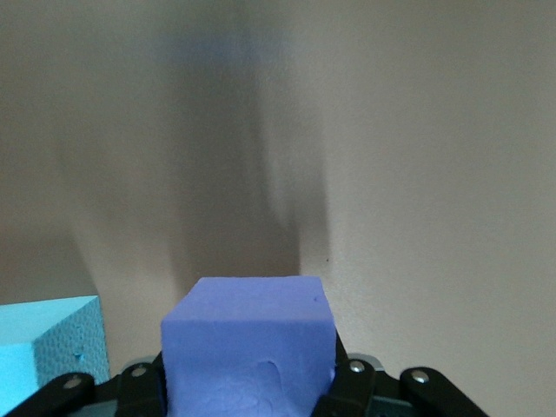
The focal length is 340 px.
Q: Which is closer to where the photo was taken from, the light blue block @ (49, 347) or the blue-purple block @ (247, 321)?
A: Should be the blue-purple block.
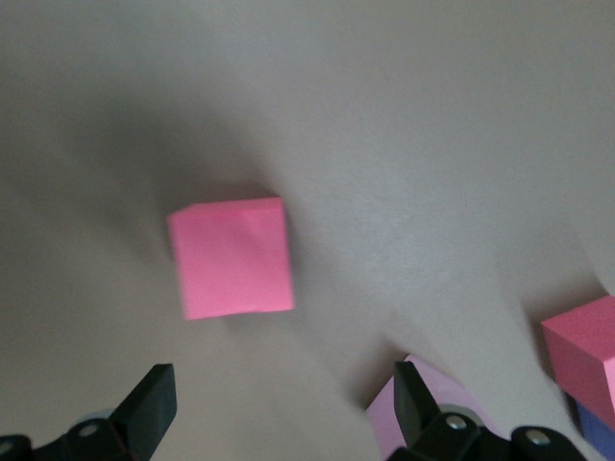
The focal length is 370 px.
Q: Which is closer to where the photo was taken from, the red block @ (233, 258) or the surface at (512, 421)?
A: Should be the red block @ (233, 258).
